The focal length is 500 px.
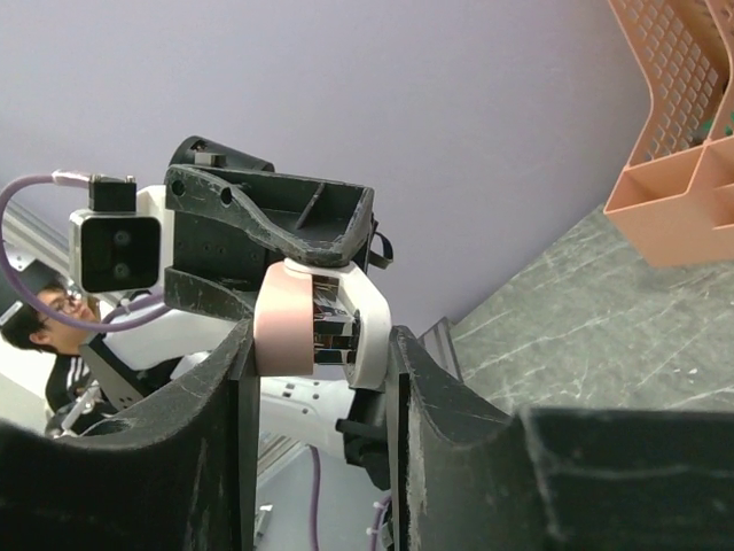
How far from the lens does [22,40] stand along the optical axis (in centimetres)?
61.0

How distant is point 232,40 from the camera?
2.014 ft

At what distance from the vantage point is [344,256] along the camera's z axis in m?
0.166

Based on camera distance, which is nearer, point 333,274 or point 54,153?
point 333,274

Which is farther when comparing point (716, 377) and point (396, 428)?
point (716, 377)

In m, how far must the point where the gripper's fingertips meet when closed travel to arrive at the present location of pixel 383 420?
0.344

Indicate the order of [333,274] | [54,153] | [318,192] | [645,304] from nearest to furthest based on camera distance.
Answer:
1. [333,274]
2. [318,192]
3. [645,304]
4. [54,153]

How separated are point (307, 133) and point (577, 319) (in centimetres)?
40.7

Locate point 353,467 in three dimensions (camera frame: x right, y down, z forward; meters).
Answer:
(-0.019, 0.270, 0.700)

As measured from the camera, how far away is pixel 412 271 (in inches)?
29.45

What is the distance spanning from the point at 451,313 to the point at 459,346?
76 mm

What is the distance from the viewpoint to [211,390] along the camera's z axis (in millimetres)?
89

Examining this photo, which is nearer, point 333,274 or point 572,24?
point 333,274

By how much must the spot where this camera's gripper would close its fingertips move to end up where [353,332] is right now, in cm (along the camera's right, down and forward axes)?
(0.6, -0.1, -0.3)

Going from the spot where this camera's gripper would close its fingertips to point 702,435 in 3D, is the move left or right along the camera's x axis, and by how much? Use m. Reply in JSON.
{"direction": "right", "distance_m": 0.033}

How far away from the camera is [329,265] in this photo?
0.167 metres

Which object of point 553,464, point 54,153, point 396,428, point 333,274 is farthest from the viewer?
point 54,153

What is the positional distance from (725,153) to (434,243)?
36.3 cm

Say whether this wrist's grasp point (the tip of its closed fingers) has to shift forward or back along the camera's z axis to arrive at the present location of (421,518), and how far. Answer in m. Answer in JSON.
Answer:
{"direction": "back", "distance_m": 0.076}

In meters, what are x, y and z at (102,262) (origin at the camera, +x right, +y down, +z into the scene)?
(-0.138, -0.007, 0.254)

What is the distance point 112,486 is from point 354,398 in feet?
1.487

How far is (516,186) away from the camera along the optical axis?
2.273ft

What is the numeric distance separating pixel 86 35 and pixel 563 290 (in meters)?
0.676

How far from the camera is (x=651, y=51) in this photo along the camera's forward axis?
0.570 meters

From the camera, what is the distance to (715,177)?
449mm

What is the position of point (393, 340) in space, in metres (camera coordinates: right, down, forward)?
(0.007, 0.016, 0.125)

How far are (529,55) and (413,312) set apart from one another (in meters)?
0.390
